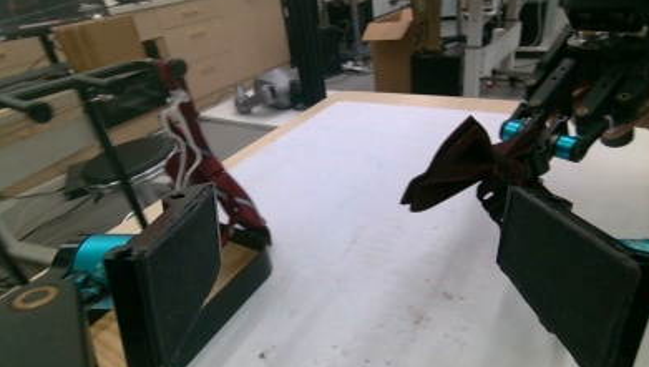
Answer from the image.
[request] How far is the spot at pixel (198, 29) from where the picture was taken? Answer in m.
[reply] roughly 2.736 meters
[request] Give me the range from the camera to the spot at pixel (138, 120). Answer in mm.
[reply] roughly 2512 millimeters
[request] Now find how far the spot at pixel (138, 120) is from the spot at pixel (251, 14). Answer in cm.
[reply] roughly 135.4 centimeters
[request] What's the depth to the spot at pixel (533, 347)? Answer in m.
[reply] roughly 0.233 meters
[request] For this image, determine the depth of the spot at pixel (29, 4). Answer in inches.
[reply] roughly 56.3 inches
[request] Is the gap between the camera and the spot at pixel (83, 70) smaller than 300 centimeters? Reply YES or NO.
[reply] YES
